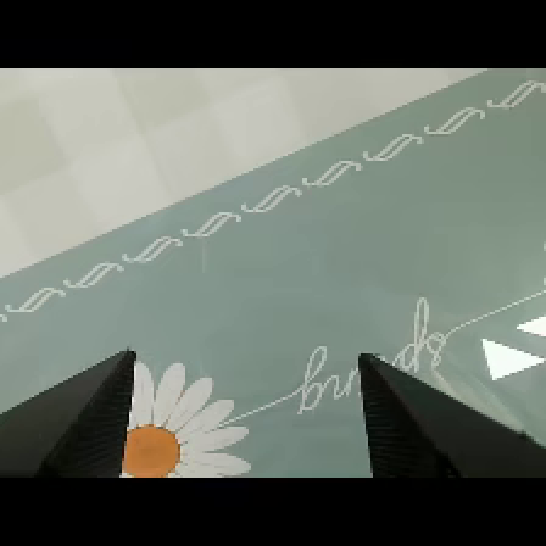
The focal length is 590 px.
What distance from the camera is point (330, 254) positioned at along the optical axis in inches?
13.18

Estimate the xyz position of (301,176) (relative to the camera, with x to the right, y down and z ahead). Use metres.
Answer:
(0.026, -0.058, 0.320)

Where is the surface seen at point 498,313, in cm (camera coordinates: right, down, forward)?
(14.8, 1.9, 35.4)

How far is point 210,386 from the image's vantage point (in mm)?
350

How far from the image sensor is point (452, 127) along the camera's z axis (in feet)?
1.048

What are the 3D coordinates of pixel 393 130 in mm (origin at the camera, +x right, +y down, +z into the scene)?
(76, -82, 318)

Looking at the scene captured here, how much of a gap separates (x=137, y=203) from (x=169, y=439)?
14.5 cm

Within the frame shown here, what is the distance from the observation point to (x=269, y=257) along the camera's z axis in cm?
33.2

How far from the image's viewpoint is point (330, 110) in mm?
311

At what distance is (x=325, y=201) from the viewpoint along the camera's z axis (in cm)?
32.5

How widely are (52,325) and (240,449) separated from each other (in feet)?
0.448

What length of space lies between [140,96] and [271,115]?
0.225 feet

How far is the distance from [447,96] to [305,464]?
0.235m

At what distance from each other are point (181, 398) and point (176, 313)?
54 millimetres

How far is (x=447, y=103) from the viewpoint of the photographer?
315 millimetres

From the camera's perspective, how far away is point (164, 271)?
0.328m

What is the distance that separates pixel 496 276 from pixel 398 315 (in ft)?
0.203

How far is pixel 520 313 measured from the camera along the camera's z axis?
14.00 inches
